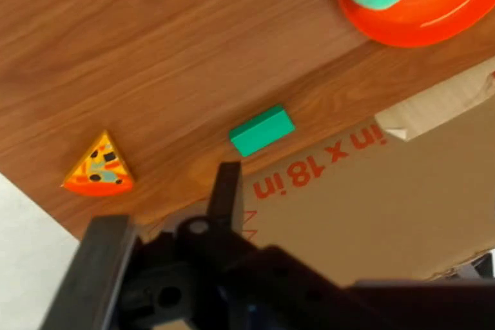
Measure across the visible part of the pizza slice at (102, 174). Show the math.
Actual size: about 5.1 cm
Edges: (82, 157), (123, 192)
Size in pixels = sqrt((123 - 82)^2 + (192 - 157)^2) = 54 px
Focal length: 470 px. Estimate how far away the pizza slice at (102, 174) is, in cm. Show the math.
Depth = focal length * actual size / size in pixels = 470 * 5.1 / 54 = 44.4 cm
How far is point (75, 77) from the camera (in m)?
0.395
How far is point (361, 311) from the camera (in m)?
0.081
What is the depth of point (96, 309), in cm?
8.9
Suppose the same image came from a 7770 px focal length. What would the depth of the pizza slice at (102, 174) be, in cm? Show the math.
Depth = focal length * actual size / size in pixels = 7770 * 5.1 / 54 = 733.8 cm
